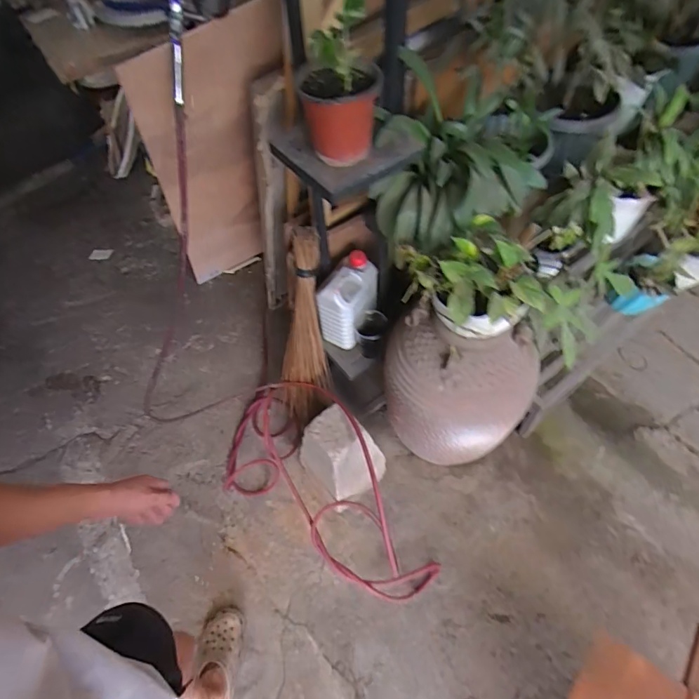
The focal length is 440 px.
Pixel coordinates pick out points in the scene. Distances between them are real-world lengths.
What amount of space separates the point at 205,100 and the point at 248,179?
0.270 metres

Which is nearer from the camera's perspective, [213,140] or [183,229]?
[183,229]

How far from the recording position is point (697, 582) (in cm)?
118.3

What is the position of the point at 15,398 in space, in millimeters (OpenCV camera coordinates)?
(-1236, 183, 1621)

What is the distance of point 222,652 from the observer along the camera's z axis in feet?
3.630

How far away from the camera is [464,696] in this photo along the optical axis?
3.512 ft

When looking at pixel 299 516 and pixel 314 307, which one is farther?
pixel 299 516

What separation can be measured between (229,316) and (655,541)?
1599 mm

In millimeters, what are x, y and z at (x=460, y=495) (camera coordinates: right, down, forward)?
(338, 445, 1330)

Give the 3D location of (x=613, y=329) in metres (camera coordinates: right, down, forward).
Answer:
(0.894, -0.068, 1.481)

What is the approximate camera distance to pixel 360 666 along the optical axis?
1.122 metres

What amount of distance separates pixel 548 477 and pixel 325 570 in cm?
73.1

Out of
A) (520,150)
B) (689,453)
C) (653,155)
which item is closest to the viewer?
(520,150)

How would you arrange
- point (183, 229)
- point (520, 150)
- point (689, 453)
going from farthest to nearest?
point (689, 453) → point (520, 150) → point (183, 229)

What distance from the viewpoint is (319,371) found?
4.203 ft

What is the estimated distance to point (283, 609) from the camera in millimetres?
1198

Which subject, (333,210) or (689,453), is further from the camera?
(689,453)

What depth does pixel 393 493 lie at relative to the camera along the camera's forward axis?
1.338m

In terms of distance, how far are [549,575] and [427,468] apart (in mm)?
428

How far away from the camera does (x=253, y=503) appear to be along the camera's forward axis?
4.422ft

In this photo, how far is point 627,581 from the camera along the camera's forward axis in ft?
3.891

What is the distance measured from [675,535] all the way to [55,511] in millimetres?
1507

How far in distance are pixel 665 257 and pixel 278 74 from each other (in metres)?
1.129
